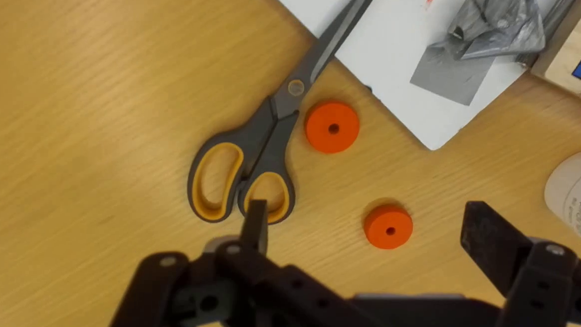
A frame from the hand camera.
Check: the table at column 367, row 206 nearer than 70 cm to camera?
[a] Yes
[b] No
a

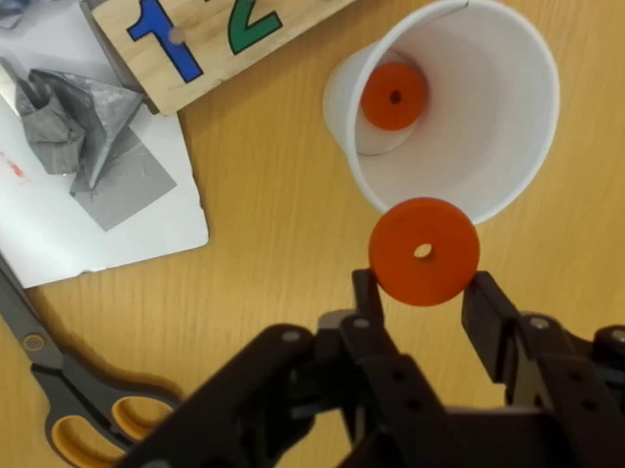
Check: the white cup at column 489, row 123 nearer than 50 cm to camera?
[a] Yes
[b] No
a

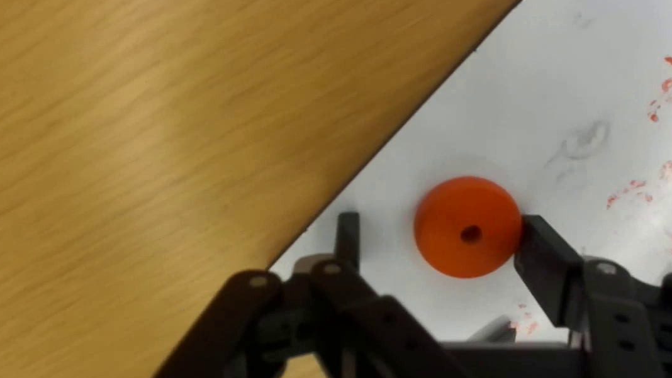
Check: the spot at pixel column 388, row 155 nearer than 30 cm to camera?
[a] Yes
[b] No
a

